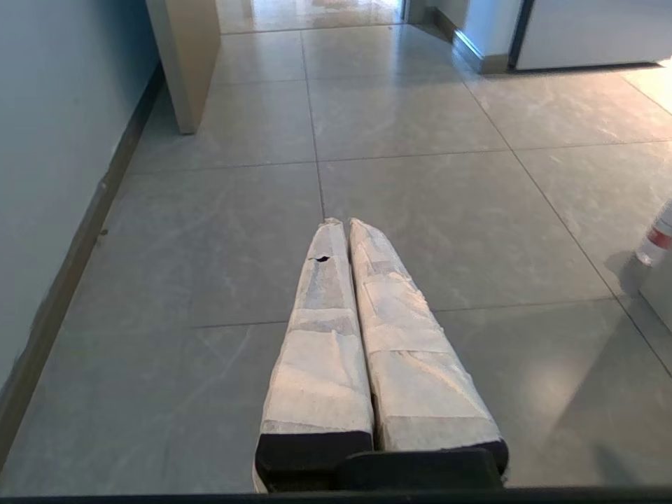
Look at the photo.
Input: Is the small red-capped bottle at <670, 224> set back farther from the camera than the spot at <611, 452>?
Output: yes
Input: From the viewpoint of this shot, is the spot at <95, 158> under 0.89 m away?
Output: no
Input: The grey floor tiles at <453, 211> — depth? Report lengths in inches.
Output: That's 48.9 in.
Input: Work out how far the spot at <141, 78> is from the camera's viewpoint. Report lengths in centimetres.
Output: Roughly 164.7 cm.
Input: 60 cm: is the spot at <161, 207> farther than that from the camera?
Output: yes
